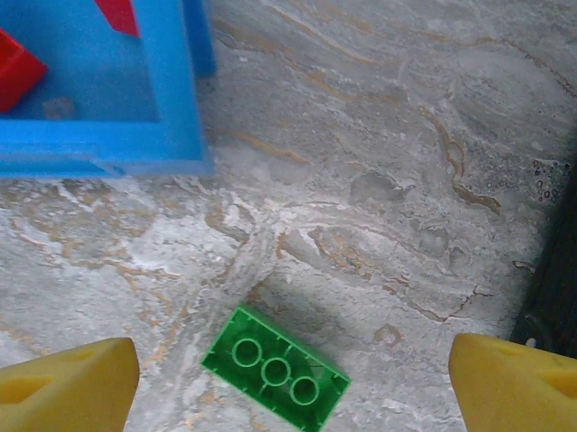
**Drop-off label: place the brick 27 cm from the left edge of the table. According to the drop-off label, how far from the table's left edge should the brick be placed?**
27 cm

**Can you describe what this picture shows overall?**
A marbled, stone-look surface is seen from above, with a green toy brick lying on it between two yellow gripper fingers. A blue plastic container with red pieces inside is at the upper left. Something dark runs along the right edge.

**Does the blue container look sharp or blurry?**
The blue container looks somewhat blurry.

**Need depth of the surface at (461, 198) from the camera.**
19.9 cm

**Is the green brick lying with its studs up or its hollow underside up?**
It is lying with its hollow underside facing up.

